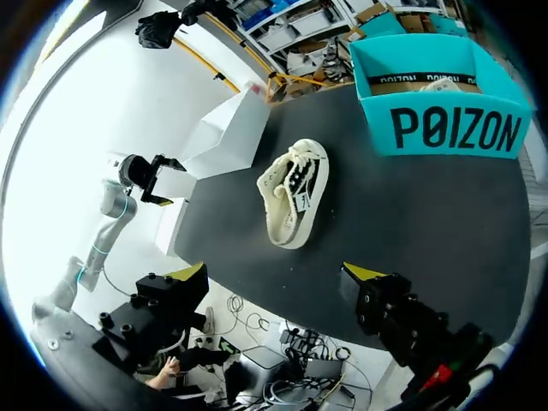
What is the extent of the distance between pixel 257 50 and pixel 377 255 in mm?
2577

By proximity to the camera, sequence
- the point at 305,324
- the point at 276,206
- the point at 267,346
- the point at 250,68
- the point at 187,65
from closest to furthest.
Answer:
the point at 305,324 → the point at 276,206 → the point at 267,346 → the point at 187,65 → the point at 250,68

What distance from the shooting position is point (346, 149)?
1.272ft

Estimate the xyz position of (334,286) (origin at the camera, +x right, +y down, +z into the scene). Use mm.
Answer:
(108, 150, 291)

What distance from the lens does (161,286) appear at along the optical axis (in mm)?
63

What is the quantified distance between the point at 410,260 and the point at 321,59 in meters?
2.341

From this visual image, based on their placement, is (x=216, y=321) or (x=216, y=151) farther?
(x=216, y=321)

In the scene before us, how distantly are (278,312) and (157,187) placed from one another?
1.522 meters

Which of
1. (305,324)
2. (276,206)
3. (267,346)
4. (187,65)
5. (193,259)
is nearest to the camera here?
(305,324)

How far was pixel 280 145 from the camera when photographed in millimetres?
538

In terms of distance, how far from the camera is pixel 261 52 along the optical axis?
5.685ft

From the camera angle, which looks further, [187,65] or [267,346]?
[187,65]

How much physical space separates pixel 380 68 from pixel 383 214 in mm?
411

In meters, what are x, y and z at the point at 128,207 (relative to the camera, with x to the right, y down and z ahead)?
(-0.498, 0.013, 0.462)

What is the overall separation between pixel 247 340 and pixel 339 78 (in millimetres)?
2507

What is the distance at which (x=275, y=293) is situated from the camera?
35.6 cm

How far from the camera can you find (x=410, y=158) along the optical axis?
0.281m

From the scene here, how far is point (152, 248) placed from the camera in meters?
1.352

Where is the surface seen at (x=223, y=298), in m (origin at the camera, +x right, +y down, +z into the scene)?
(-0.473, 0.863, 1.438)

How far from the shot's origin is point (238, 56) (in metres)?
1.632

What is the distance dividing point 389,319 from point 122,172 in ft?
1.764

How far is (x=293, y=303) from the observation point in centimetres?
32.3

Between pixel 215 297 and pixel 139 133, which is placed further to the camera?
pixel 215 297
